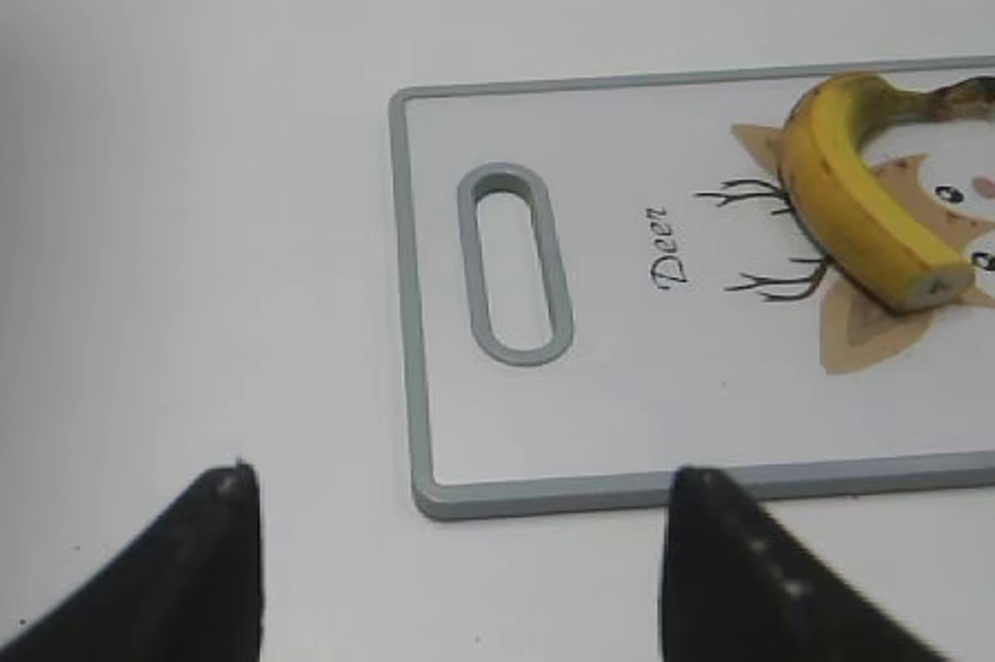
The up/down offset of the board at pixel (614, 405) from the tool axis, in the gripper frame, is 12 centimeters down.
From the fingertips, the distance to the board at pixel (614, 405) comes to 30 centimeters.
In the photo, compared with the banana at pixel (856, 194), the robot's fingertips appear lower.
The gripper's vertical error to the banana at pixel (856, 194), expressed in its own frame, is 6 centimeters down.
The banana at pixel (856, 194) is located 37 centimeters from the end effector's fingertips.
